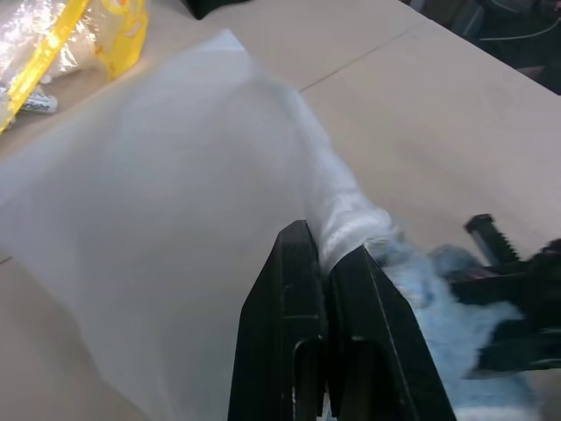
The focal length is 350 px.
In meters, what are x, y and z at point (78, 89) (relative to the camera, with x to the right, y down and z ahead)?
(-0.160, -0.097, 0.273)

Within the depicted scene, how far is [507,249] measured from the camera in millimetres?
161

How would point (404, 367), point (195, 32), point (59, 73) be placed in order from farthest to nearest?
1. point (195, 32)
2. point (59, 73)
3. point (404, 367)

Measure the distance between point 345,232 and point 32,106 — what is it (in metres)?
0.27

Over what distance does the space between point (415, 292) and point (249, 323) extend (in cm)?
4.8

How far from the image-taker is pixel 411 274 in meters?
0.09

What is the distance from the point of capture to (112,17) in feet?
0.86

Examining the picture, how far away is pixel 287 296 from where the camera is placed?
63 millimetres

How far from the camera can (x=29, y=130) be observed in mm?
256

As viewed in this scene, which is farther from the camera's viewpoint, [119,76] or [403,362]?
[119,76]

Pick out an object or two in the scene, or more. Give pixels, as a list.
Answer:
- drawstring bag (166, 218)

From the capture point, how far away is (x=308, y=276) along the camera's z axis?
6.6 centimetres

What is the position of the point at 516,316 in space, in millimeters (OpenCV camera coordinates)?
(84, 37, 123)

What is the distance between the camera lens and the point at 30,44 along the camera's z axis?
23.5cm

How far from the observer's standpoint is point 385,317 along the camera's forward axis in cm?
6.1

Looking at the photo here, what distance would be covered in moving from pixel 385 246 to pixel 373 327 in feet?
0.09

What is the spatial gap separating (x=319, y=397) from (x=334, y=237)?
3.1cm
